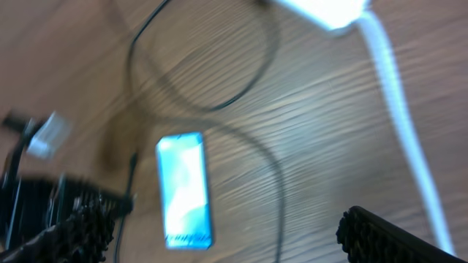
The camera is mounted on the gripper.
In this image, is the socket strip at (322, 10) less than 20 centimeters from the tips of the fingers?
Nope.

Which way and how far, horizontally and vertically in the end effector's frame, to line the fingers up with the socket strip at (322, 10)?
Right: 10.0 centimeters, up: 8.4 centimeters.

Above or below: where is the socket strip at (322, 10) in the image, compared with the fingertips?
Above.

